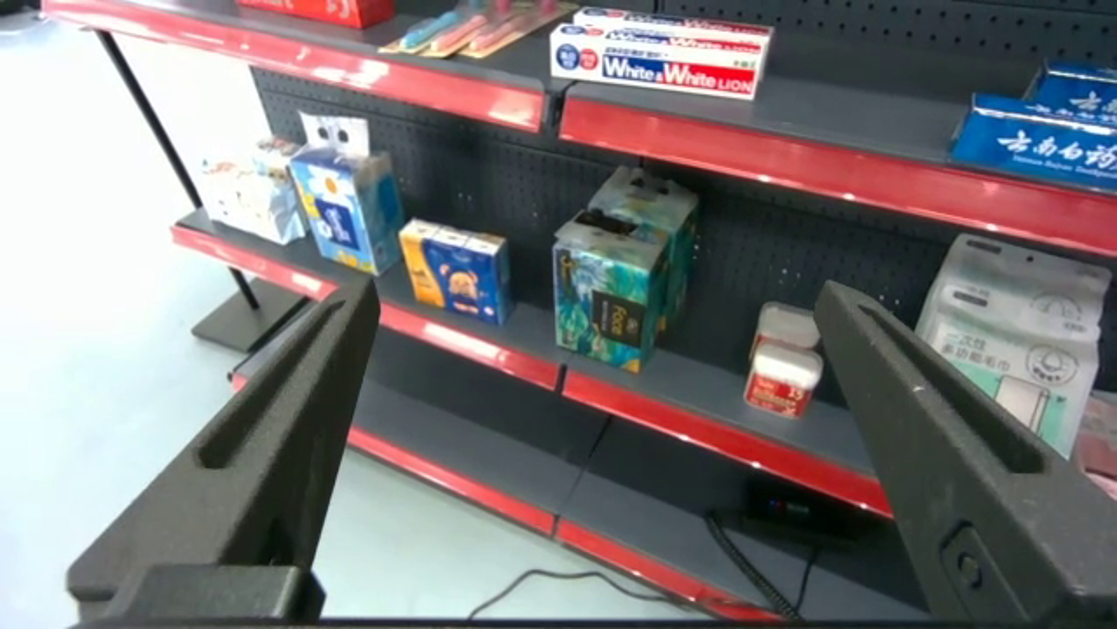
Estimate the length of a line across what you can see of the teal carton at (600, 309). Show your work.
Real size ~ 19.6 cm
Edge pixels: (591, 358), (619, 219)
Size in the image = sqrt((619 - 591)**2 + (358 - 219)**2) = 142 px
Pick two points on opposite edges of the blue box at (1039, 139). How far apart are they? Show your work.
Real size ~ 4.8 cm
Edge pixels: (1033, 175), (1046, 107)
Size in the image = sqrt((1046 - 1033)**2 + (175 - 107)**2) = 69 px
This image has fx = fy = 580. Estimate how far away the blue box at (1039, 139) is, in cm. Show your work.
Depth = focal length * real size / size in the image = 580 * 4.8 / 69 = 40.3 cm
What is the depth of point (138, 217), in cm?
186.5
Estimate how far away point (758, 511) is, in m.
1.006
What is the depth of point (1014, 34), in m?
0.593
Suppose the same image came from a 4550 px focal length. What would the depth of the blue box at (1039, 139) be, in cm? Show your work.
Depth = focal length * real size / size in the image = 4550 * 4.8 / 69 = 316.5 cm
